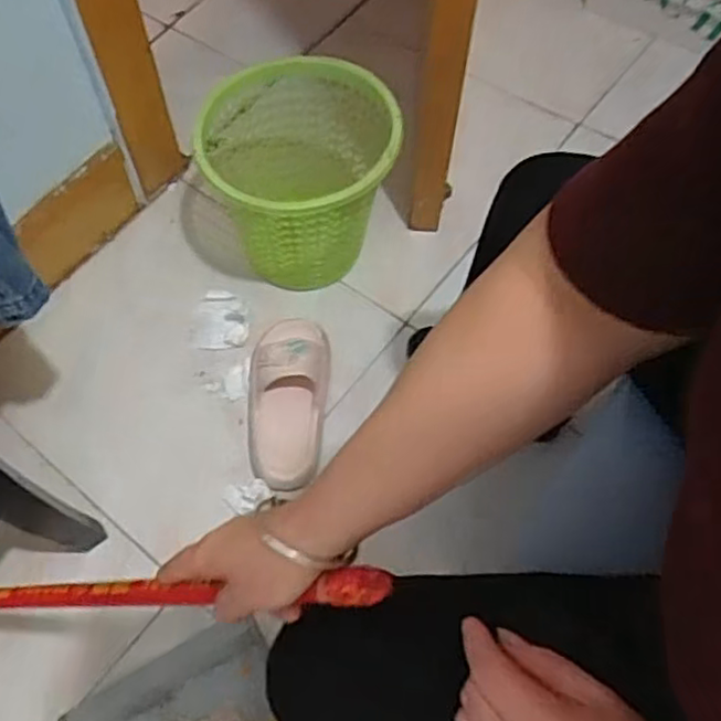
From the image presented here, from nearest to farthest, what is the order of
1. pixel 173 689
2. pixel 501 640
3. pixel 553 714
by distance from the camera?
pixel 553 714 → pixel 501 640 → pixel 173 689

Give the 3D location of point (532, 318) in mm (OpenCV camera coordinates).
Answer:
(84, -22, 391)

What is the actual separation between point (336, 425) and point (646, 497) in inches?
22.64

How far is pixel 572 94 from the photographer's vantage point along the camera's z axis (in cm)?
153.6

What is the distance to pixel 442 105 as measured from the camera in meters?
1.163

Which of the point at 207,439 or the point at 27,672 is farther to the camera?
the point at 207,439

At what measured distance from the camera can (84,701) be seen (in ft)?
3.010

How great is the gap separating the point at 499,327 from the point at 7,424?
948mm

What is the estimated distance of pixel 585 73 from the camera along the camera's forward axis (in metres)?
1.568

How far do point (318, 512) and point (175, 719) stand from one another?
0.628 meters

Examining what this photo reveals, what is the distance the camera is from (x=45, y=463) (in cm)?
105.9

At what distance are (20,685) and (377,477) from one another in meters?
0.771

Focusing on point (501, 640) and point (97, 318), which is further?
point (97, 318)

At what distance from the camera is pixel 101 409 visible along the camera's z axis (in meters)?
1.125

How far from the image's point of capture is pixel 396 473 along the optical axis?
1.400ft

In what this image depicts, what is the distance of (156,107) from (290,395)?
653 mm

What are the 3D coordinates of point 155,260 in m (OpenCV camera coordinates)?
(-0.353, -0.174, 1.246)

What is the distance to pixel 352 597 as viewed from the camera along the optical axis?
45.0 centimetres

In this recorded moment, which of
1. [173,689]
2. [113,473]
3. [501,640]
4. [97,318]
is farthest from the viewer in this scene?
[97,318]

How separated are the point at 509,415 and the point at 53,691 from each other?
82.6cm

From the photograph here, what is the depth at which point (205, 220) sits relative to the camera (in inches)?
52.25

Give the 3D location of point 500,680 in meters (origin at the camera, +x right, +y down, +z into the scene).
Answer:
(0.068, 0.161, 0.397)
